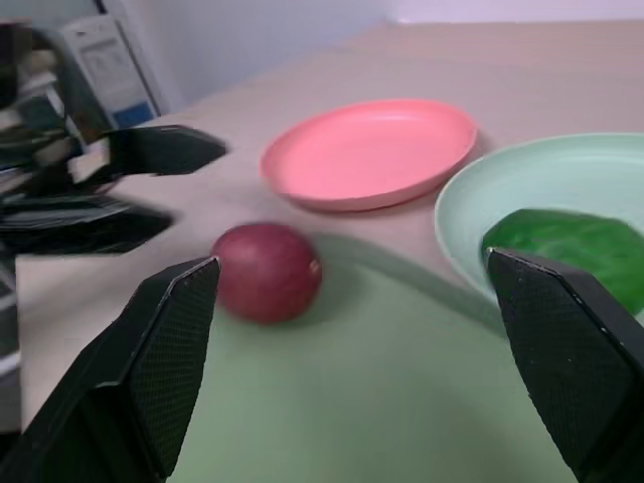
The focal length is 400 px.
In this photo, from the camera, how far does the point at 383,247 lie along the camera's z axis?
0.886ft

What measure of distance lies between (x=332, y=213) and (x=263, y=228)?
0.357 feet

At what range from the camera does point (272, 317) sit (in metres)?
0.214

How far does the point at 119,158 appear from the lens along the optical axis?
0.766 feet

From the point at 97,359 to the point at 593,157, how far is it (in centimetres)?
32.4

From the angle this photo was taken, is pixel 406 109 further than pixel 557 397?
Yes

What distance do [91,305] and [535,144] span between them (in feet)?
1.163

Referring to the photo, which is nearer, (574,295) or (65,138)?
(574,295)

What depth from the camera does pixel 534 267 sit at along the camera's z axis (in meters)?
0.082

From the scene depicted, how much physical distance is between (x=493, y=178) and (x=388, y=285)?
0.121 metres

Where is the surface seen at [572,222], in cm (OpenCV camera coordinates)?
(11.8, -0.9, 18.2)

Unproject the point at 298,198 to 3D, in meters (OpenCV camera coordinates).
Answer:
(-0.015, -0.035, 0.319)

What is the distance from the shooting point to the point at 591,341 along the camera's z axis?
65 mm

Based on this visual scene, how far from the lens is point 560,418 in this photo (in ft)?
0.237

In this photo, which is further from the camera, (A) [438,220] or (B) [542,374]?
(A) [438,220]

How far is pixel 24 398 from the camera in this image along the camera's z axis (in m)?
0.243

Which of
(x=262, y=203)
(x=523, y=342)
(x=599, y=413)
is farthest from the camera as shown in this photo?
(x=262, y=203)

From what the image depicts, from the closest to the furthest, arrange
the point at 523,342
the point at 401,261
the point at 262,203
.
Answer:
the point at 523,342
the point at 401,261
the point at 262,203

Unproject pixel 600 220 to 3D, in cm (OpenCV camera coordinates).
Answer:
(13.1, -1.0, 18.1)

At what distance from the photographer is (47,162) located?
19.4 centimetres

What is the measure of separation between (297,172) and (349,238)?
126 millimetres

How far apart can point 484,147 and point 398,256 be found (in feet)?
0.515

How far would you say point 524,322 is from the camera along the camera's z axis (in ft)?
0.277
